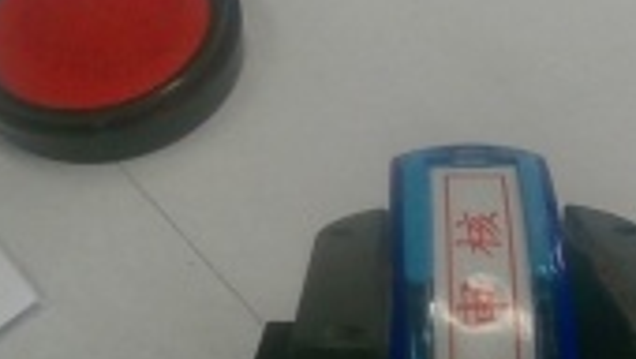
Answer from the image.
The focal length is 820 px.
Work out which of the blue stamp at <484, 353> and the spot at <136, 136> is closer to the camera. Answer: the blue stamp at <484, 353>
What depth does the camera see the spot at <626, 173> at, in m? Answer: roughly 0.19 m
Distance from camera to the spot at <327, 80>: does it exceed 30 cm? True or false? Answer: false
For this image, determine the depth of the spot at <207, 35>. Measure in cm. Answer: roughly 20 cm
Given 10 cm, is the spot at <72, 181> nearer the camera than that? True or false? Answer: false
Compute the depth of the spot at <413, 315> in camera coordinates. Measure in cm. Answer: roughly 9 cm
